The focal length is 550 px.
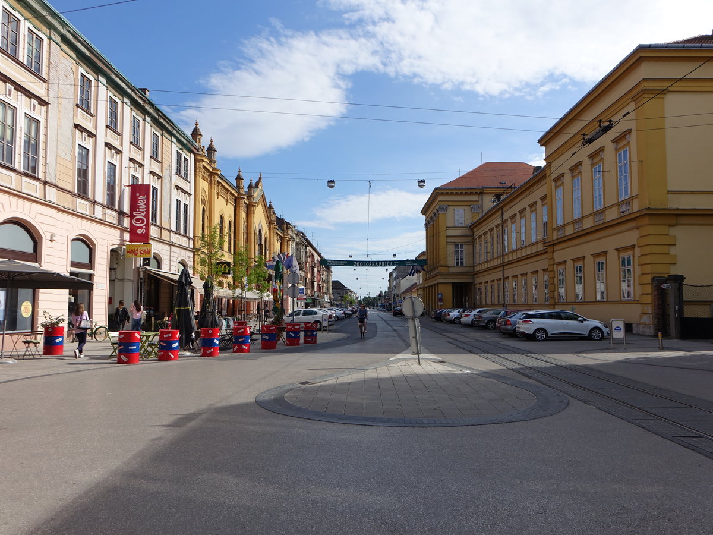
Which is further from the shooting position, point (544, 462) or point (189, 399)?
point (189, 399)

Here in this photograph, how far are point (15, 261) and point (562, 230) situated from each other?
101ft

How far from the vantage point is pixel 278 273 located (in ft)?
95.3

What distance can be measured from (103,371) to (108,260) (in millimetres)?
13050

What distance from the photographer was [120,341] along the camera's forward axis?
15.4 metres

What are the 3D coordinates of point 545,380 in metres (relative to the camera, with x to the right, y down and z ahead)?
(4.10, 2.45, 11.91)

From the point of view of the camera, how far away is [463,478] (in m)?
5.06

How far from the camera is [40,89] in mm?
19797

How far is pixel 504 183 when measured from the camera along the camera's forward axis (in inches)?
2886

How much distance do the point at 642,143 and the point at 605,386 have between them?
60.4 ft

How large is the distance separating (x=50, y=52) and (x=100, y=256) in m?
8.47

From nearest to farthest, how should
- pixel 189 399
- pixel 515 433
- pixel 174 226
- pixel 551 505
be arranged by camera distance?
pixel 551 505 → pixel 515 433 → pixel 189 399 → pixel 174 226

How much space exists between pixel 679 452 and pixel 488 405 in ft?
10.1

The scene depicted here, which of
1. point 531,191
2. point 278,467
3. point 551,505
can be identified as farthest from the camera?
point 531,191

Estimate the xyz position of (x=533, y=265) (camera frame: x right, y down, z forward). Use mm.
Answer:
(13805, -162, 42625)

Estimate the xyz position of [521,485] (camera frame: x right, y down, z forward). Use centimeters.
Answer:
(147, 193, 486)

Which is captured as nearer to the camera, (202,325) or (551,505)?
(551,505)

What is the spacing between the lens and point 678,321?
76.0 ft

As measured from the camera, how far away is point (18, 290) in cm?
1894

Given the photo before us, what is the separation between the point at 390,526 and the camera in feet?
13.0

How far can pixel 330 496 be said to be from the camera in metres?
4.54

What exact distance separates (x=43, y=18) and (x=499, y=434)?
21.6m

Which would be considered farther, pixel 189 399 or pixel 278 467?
pixel 189 399
